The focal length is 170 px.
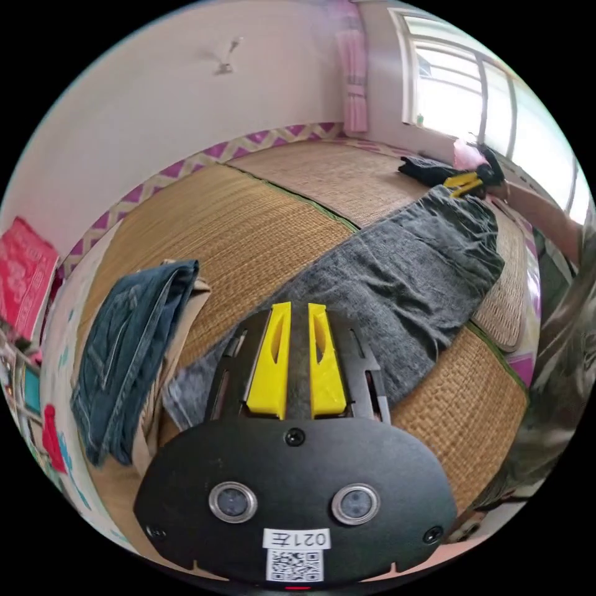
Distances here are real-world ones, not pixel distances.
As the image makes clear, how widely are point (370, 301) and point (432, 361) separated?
0.530 feet

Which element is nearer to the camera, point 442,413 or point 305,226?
point 442,413

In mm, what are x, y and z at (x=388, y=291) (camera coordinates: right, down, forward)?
(184, -26, 341)

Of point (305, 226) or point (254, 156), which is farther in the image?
point (254, 156)

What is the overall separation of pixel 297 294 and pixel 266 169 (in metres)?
1.09

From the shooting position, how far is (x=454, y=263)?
37.3 cm

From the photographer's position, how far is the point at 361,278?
14.17 inches

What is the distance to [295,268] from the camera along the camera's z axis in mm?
401

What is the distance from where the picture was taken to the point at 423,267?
0.38m

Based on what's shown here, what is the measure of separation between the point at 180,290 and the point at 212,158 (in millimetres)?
2022

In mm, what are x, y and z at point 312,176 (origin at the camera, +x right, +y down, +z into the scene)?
(65, -679, 787)

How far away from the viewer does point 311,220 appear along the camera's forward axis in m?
0.51

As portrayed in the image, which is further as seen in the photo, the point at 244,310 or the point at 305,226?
the point at 305,226

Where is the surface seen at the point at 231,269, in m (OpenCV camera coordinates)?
(-0.179, -0.088, 0.429)

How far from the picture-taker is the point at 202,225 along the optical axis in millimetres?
597

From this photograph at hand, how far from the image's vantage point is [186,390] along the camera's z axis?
262mm

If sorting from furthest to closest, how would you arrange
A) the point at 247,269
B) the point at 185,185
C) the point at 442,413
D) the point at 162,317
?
the point at 185,185
the point at 247,269
the point at 162,317
the point at 442,413

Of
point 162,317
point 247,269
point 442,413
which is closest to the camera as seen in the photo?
point 442,413

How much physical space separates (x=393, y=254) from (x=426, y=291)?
4.96 inches

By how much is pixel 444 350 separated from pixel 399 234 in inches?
13.79

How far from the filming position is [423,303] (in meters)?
0.32

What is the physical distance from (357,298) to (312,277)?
10.5 centimetres

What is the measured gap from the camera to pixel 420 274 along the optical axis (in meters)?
0.36
